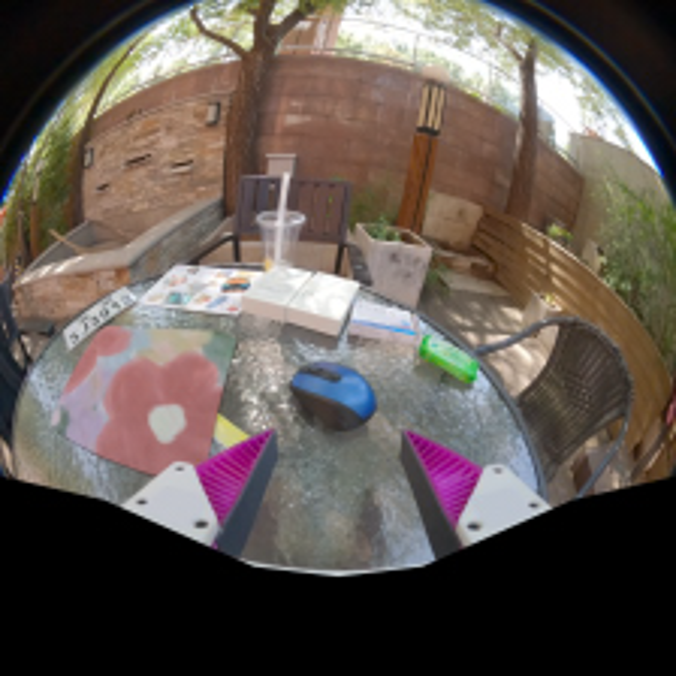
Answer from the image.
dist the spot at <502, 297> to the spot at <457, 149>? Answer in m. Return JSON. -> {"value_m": 1.97}
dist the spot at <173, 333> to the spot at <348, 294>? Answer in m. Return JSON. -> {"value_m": 0.27}
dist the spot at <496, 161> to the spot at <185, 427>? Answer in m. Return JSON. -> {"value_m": 4.11}
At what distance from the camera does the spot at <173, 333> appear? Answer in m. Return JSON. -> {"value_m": 0.32}
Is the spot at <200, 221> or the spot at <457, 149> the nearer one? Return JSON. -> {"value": "spot at <200, 221>"}
